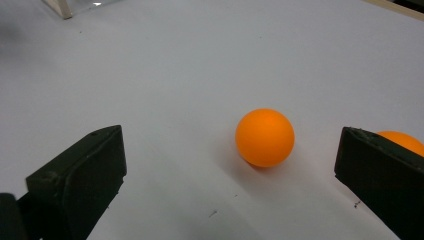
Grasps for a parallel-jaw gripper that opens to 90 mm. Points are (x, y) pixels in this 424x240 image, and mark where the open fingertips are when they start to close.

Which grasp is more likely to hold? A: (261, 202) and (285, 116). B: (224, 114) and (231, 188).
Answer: A

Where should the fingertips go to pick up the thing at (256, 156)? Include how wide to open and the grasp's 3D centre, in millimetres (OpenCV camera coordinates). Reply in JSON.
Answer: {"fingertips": [[221, 131], [301, 167]], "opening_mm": 61, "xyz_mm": [35, 21, 159]}

